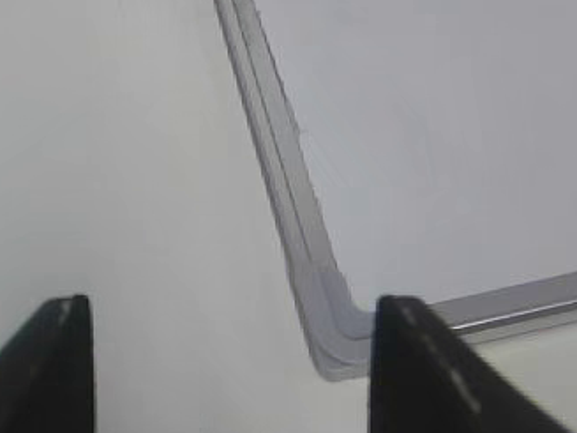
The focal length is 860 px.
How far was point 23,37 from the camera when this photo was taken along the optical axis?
0.432 m

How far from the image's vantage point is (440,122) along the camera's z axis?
39.9 centimetres

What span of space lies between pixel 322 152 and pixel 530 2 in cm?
13.8

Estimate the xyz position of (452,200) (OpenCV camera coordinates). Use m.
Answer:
(0.069, -0.007, 0.378)

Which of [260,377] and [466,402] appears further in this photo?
[260,377]

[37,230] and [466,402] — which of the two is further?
[37,230]

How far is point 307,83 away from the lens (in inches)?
16.14

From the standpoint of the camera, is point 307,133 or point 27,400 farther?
point 307,133

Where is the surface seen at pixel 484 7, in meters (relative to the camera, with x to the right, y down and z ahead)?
(0.097, -0.104, 0.435)

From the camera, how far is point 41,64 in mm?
423

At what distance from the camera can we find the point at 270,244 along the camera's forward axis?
372 mm

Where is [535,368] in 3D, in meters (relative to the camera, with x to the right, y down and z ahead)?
(0.093, 0.057, 0.349)

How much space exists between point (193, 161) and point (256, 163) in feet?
0.096

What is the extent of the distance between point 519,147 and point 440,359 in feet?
1.014

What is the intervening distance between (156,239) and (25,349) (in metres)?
0.276

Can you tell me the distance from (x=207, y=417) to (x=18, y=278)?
0.101 meters

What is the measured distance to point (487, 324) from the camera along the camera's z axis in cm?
35.3

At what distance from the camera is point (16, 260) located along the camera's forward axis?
367 mm

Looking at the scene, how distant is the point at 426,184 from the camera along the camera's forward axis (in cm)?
38.2

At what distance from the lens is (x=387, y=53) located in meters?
0.419

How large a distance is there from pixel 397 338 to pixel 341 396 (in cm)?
24.3
